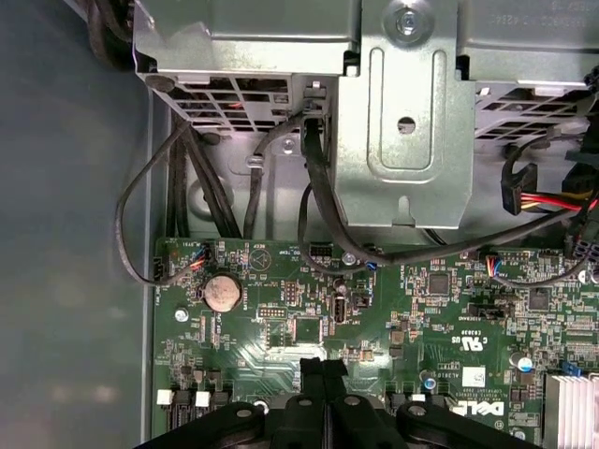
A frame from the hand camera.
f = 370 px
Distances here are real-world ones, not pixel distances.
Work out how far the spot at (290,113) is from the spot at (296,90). Approximately 3.2 cm
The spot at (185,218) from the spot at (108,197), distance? Approximately 6.4 cm
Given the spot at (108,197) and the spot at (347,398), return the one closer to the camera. The spot at (347,398)
